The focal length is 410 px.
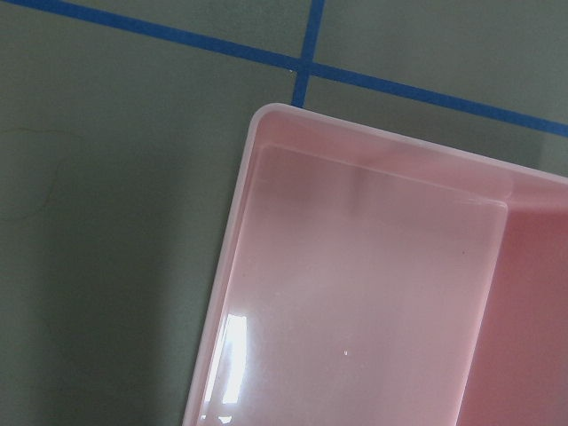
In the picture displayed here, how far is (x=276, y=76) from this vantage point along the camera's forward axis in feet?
1.063

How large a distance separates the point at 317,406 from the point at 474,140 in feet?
0.855

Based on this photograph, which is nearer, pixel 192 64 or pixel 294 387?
pixel 192 64

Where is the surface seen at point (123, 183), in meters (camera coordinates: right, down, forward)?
(-0.124, -0.022, 0.316)

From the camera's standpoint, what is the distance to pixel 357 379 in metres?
0.347

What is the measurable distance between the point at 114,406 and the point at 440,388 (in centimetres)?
27.2

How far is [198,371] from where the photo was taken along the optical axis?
24.0 cm

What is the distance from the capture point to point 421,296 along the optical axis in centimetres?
34.9

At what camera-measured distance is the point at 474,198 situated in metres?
0.349

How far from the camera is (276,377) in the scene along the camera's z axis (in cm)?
33.8

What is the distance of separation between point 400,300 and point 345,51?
8.29 inches

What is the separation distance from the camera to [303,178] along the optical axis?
33.0 cm

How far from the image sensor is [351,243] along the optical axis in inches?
13.34

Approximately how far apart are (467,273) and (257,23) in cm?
27.0

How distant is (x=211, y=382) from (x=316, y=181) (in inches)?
7.24

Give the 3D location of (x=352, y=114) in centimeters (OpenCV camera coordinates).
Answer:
(5.5, -7.9, 33.3)

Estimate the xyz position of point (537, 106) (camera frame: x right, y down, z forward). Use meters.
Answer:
(0.217, -0.091, 0.352)

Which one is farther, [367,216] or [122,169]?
[367,216]

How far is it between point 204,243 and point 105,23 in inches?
7.16

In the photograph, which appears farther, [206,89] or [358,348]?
[358,348]

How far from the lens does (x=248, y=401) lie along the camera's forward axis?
0.337 metres
